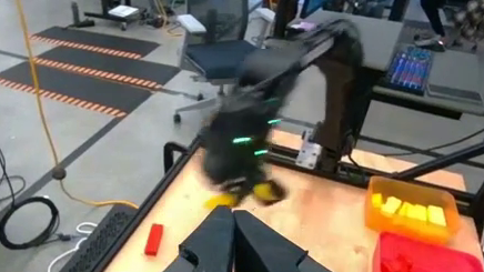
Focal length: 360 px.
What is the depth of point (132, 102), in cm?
311.1
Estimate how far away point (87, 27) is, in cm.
475.4
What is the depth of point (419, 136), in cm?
289.9
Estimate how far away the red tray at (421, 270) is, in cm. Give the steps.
Actual size ≈ 20.1 cm
Edge pixels: (373, 264), (482, 266)
Size in the image = √((482 - 373)² + (266 - 264)²) = 109 px
Depth = focal length × actual size / size in the image = 360 × 20.1 / 109 = 66.4 cm
